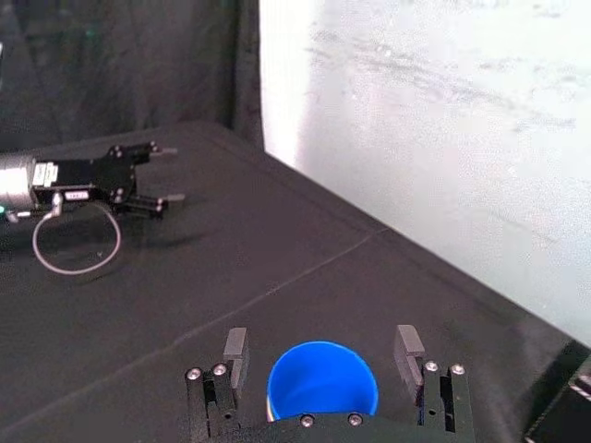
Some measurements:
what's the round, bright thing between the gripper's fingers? a blue cup
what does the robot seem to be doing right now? it looks like it's lining up its gripper to grab a cup.
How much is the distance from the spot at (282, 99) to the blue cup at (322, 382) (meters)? About 0.951 metres
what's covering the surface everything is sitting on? a dark black cloth
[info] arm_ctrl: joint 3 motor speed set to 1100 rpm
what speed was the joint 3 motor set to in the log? 1100 rpm
